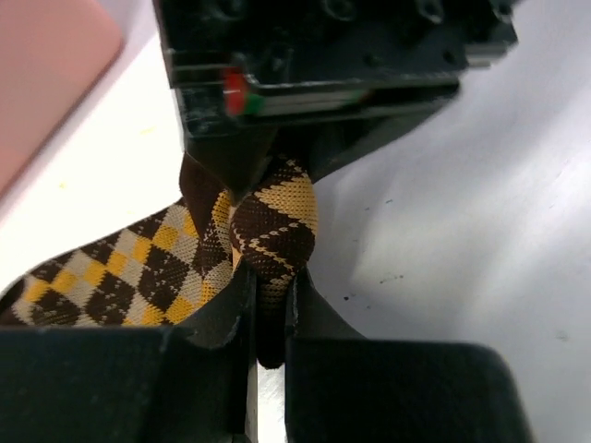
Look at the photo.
* **the spot at 500,167 camera depth:** 6 in.
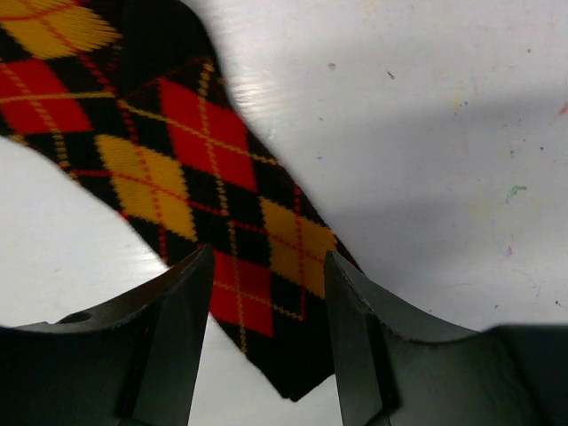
* **the spot at 269,304 camera depth:** 7 in.
